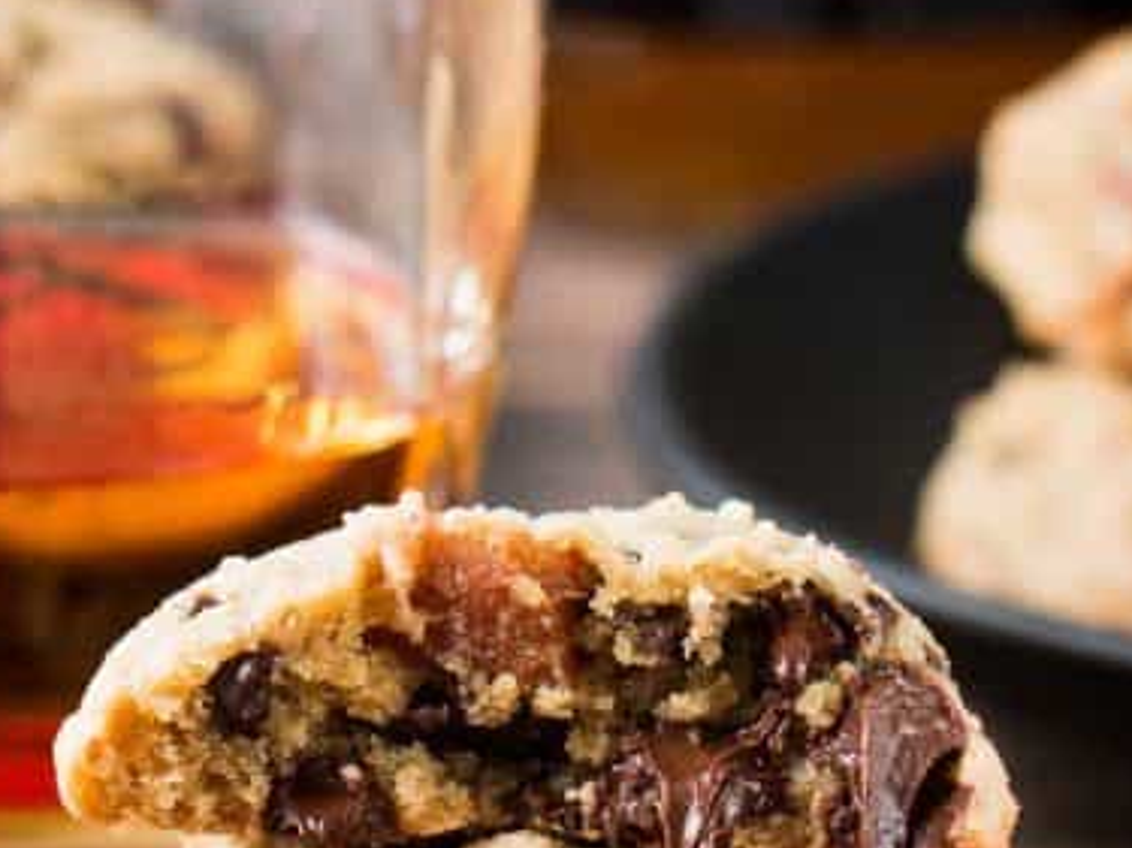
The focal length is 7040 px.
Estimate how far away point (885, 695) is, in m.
0.483
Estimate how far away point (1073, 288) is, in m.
0.682
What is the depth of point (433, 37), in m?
0.607
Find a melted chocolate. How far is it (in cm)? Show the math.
Location: (753, 765)
Opposite edges: (590, 813), (952, 758)
Size in pixels = √((952 − 590)² + (813 − 758)²) = 366 px
Physical size ≈ 2.5 cm
Distance from the camera = focal length × physical size / size in pixels = 7040 × 2.5 / 366 = 48.1 cm
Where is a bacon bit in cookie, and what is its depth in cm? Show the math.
Location: (502, 611)
Opposite edges: (415, 574), (575, 641)
Size in pixels = √((575 − 415)² + (641 − 574)²) = 173 px
Physical size ≈ 1.2 cm
Distance from the camera = focal length × physical size / size in pixels = 7040 × 1.2 / 173 = 48.8 cm
